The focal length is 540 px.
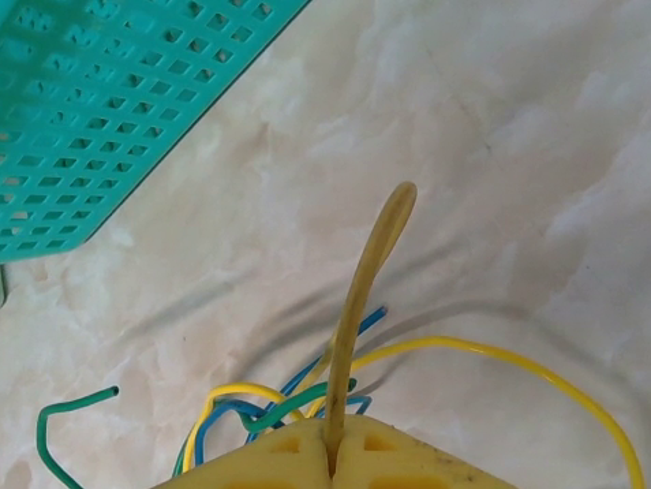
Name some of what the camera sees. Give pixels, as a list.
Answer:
- bright yellow cable (549, 374)
- green cable (71, 406)
- dull yellow strand (360, 298)

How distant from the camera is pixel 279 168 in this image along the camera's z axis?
19.8 cm

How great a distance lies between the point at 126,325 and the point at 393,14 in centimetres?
16.8

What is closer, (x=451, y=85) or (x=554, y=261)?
(x=554, y=261)

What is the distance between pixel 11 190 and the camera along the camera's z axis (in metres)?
0.188

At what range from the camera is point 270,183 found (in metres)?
0.199

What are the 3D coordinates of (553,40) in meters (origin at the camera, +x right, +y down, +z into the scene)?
(0.064, -0.057, 0.148)

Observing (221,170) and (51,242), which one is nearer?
(221,170)

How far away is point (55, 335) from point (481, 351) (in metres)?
0.213

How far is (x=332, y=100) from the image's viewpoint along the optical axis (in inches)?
7.43

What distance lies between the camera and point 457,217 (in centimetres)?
15.7

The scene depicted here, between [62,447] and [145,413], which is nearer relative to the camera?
[145,413]

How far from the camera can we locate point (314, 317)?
0.181 metres

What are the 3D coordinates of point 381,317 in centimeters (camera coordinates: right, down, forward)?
(1.7, 2.3, 16.6)

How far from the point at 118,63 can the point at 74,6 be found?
0.030 m

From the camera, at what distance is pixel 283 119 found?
0.658 ft

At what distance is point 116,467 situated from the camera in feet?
0.743

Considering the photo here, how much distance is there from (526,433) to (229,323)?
0.361ft
